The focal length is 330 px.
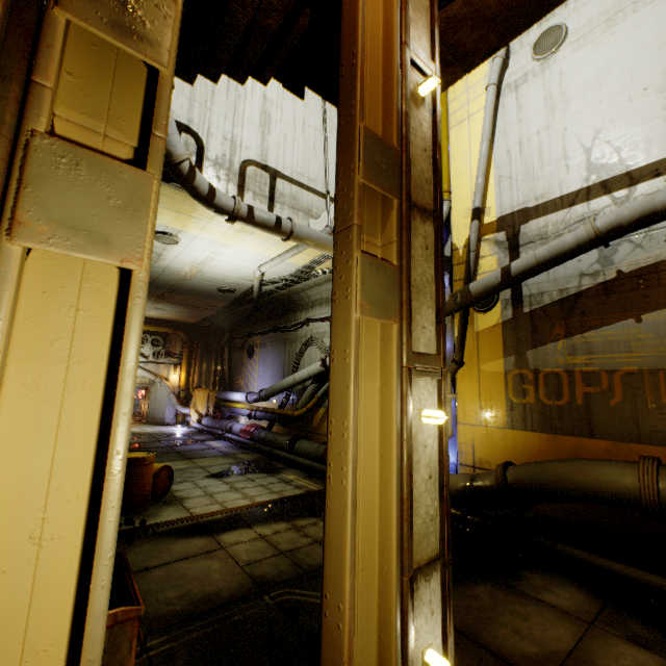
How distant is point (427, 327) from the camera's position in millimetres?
2945

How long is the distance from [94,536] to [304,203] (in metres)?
9.35

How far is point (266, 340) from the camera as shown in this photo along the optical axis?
727 inches

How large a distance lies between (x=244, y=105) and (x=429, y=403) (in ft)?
30.4

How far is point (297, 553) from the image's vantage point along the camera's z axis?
5.72m

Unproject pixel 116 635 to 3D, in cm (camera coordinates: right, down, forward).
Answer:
(-135, 189, 208)

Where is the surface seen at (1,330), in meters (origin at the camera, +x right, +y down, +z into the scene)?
(-1.20, -0.01, 1.20)

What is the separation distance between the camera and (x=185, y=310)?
20266 mm

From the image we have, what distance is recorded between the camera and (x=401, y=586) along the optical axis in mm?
2385

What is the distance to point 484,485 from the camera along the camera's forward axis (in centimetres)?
710

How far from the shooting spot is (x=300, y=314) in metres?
16.1

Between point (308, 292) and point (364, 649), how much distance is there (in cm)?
1378

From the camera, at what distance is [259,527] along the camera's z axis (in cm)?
672

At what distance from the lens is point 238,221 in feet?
25.6

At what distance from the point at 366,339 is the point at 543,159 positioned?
862 cm

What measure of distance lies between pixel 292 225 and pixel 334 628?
7.86 m

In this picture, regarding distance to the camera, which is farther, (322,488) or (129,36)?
(322,488)

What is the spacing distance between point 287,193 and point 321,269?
360 centimetres

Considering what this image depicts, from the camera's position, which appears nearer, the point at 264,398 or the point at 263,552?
the point at 263,552

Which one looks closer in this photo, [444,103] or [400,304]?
[400,304]

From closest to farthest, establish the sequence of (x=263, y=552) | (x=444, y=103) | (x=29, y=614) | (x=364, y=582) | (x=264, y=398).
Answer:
1. (x=29, y=614)
2. (x=364, y=582)
3. (x=263, y=552)
4. (x=444, y=103)
5. (x=264, y=398)

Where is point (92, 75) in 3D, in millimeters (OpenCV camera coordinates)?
(-1166, -1247, 1612)

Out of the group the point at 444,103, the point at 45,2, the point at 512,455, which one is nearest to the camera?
the point at 45,2
